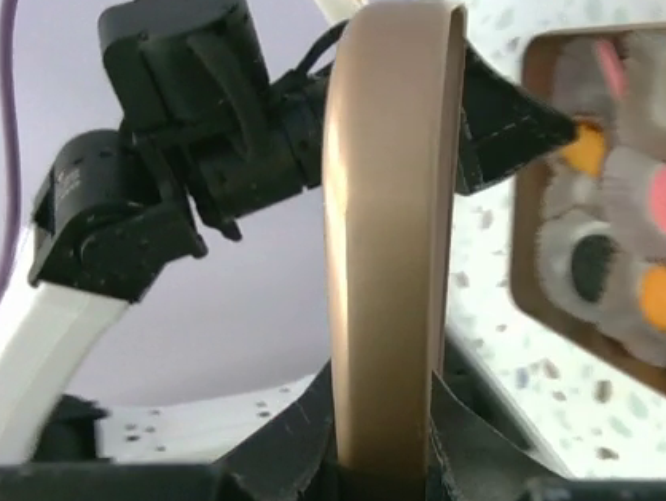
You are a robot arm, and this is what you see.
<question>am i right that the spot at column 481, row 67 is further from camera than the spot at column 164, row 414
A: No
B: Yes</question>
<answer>A</answer>
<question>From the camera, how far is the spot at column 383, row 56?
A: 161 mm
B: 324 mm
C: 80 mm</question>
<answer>C</answer>
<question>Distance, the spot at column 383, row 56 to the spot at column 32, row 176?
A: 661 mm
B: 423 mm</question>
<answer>A</answer>
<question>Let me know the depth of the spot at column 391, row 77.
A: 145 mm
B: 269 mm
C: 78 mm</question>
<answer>C</answer>
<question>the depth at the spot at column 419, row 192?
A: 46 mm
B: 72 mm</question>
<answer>B</answer>
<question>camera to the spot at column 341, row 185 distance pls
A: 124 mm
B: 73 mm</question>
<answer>B</answer>
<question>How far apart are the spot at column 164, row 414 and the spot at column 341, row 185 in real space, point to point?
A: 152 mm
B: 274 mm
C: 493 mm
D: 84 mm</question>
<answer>C</answer>
